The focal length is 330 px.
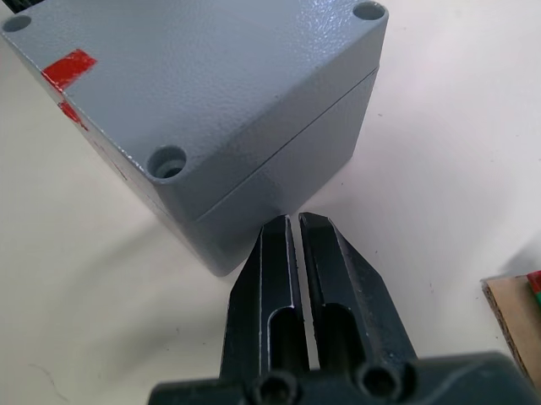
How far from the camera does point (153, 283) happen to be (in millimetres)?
104

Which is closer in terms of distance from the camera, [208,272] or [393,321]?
[393,321]

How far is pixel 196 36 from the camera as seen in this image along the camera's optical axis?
0.071 meters

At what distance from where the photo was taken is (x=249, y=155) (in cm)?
6.6

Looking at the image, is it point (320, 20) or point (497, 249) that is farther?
point (497, 249)

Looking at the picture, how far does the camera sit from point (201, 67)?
6.6cm

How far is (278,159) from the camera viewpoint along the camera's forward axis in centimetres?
7.6

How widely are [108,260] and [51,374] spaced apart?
35 millimetres

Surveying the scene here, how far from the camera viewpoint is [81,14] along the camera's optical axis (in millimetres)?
78

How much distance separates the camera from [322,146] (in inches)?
3.53

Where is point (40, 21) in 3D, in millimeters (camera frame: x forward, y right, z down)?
(77, -55, -43)

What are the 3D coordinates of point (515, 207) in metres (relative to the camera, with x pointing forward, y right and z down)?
(0.115, 0.087, 0.003)

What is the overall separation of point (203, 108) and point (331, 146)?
4.4 centimetres

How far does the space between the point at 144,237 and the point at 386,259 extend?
81 millimetres

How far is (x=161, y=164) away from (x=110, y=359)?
69 millimetres

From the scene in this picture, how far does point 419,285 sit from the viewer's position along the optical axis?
4.08 inches

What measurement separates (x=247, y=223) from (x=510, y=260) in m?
0.091

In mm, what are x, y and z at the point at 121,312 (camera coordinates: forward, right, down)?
(100, -46, 35)

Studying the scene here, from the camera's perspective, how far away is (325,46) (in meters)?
0.068
